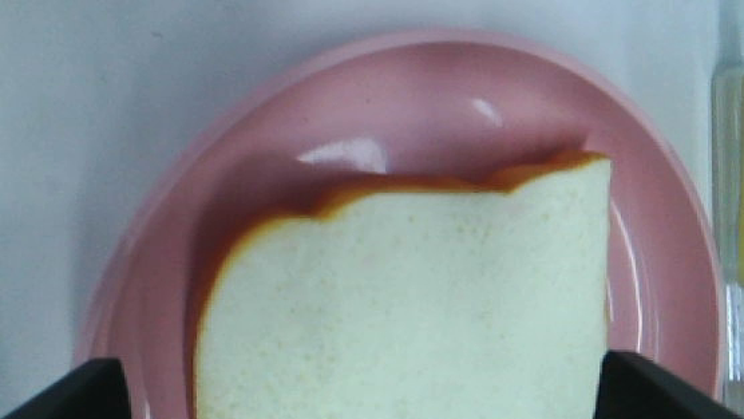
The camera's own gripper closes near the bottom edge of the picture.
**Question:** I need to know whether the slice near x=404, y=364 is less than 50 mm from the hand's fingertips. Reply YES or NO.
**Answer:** NO

